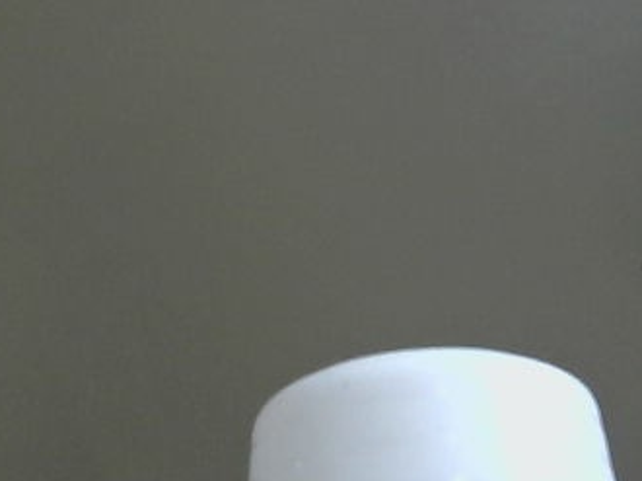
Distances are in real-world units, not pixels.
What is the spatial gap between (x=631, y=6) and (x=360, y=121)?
0.128 metres

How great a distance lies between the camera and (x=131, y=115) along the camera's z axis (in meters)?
0.400

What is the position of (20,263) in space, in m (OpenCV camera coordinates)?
(-0.124, 0.010, 0.384)

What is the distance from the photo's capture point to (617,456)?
336 mm

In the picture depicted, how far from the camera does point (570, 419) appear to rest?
136mm

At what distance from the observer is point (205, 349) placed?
0.365 meters

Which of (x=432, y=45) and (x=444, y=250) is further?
(x=432, y=45)

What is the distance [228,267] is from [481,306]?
0.342 feet

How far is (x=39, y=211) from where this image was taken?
1.282 ft

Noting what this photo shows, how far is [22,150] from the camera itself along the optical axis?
0.400 metres

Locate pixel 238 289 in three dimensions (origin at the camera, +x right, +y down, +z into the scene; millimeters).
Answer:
(-34, 20, 371)

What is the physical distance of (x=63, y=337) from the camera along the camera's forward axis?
0.373 meters

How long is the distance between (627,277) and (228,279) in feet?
0.529

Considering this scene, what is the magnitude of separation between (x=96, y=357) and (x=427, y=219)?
145 mm

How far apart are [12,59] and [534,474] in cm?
35.3

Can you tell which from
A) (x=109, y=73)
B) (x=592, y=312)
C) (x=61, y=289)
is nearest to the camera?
(x=592, y=312)

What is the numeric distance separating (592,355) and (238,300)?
143 millimetres

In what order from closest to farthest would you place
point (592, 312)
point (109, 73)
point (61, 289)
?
point (592, 312) < point (61, 289) < point (109, 73)

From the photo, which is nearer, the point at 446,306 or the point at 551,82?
the point at 446,306

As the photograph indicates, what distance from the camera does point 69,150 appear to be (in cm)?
39.8

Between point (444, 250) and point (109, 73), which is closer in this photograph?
point (444, 250)

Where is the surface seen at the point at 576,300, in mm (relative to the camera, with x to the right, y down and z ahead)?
(102, 24, 355)

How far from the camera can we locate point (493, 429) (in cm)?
12.7
